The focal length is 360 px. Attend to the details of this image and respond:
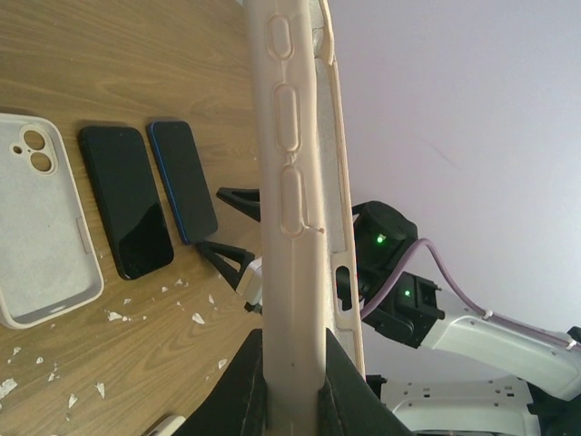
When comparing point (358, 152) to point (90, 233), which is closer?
point (90, 233)

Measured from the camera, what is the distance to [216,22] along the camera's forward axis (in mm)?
590

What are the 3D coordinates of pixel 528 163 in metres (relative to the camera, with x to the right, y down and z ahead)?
(0.455, -0.111, 0.669)

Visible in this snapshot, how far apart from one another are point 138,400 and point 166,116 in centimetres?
31.0

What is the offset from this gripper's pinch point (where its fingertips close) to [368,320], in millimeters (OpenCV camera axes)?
(91, 80, 317)

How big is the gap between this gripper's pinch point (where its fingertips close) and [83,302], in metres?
0.248

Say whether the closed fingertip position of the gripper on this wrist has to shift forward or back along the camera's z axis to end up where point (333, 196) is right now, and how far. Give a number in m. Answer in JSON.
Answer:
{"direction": "forward", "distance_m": 0.033}

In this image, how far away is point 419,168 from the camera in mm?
738

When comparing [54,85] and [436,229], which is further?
[436,229]

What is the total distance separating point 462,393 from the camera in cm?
48.8

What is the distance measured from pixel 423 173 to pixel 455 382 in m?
0.406

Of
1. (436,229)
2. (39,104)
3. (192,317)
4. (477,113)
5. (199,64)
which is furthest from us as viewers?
(436,229)

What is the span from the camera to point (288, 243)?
6.1cm

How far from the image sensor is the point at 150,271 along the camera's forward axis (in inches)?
13.91

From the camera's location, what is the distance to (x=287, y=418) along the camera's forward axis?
0.064 meters

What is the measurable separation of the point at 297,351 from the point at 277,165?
32 millimetres

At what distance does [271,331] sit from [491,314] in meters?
0.439

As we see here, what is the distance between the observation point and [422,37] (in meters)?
0.689

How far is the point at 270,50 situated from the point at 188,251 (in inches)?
15.17

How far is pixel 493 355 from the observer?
0.415 metres

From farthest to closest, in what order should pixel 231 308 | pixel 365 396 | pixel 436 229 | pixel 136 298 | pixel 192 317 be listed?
pixel 436 229 > pixel 231 308 > pixel 192 317 > pixel 136 298 > pixel 365 396

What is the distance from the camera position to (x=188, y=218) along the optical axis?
42.4cm

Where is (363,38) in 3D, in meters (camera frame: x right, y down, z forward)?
(0.152, -0.375, 0.725)

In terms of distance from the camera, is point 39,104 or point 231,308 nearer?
point 39,104

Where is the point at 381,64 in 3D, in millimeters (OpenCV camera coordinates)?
(189, -320, 723)

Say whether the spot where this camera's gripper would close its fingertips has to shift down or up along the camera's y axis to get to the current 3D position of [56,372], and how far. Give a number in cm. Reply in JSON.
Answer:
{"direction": "down", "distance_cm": 7.8}

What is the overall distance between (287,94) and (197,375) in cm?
40.1
